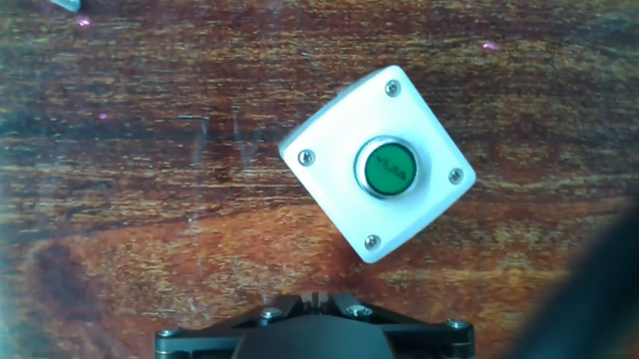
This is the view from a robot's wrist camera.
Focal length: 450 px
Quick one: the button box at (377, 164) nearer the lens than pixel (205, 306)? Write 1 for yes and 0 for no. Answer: 1
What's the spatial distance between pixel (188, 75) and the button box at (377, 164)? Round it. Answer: around 13 centimeters
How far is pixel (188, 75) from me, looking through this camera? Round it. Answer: around 27 centimeters
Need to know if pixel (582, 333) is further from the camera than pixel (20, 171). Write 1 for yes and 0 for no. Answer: 1
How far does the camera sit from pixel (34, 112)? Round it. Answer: around 26 centimeters
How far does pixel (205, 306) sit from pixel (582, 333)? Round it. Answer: around 26 centimeters
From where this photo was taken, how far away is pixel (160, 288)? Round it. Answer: around 28 centimeters
